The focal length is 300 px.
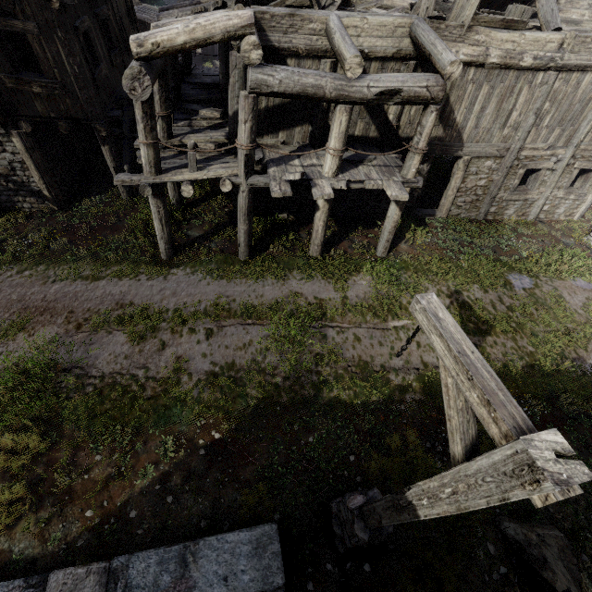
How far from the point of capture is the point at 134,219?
396 inches

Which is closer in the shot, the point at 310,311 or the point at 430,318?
the point at 430,318

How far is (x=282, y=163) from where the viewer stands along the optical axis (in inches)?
328

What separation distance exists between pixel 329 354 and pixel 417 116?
8.02m

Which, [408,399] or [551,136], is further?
[551,136]

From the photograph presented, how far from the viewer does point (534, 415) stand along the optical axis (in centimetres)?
701

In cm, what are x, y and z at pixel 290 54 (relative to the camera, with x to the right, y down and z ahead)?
(-13, -639, 782)

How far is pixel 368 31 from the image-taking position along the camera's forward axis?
7773mm

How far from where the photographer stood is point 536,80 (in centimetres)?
920

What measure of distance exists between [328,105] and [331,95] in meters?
2.38

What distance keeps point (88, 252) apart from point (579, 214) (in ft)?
64.1

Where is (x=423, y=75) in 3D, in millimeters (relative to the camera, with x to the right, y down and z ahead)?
(2924, -5072, 6805)

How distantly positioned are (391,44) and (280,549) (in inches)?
453

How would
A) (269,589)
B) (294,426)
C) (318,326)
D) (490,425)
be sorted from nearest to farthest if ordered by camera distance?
(490,425)
(269,589)
(294,426)
(318,326)

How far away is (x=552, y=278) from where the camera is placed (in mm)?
10156

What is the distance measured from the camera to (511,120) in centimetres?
991

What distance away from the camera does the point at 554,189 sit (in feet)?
39.5

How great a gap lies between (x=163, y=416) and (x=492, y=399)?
610cm

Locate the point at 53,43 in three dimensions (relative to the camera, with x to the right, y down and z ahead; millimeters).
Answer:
(-6319, -6560, 7703)

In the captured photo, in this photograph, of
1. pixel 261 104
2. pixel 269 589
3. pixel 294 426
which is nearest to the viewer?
pixel 269 589

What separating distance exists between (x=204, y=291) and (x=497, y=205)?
39.6 ft

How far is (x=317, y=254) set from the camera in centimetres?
972

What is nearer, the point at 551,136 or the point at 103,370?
the point at 103,370
